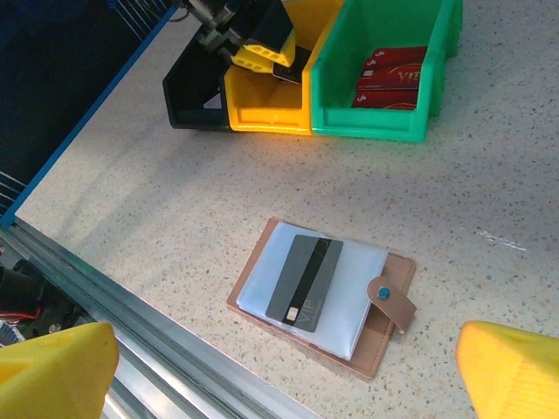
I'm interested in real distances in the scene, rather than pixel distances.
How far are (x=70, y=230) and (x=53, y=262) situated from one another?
5.3 cm

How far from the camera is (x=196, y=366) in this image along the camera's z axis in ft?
1.105

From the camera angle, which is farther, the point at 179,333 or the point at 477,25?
the point at 477,25

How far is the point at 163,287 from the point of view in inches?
15.76

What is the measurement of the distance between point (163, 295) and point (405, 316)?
26.6 cm

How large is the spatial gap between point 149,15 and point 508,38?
79.2cm

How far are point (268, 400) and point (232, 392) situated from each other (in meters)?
0.037

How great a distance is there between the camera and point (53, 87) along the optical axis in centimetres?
71.1

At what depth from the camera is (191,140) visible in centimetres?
52.2

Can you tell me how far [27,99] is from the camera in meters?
0.680

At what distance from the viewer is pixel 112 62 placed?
0.788m

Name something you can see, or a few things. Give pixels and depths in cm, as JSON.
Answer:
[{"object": "card holder", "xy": [262, 284], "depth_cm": 33.5}]

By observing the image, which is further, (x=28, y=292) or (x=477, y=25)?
(x=28, y=292)

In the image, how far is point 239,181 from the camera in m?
0.434

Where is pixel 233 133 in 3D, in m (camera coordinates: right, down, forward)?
(-0.067, -0.113, 0.487)

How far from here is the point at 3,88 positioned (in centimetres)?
64.7

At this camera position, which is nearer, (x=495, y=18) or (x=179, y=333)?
(x=179, y=333)

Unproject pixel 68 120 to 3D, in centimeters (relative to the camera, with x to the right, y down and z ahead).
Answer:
(-46.9, -20.6, 74.8)
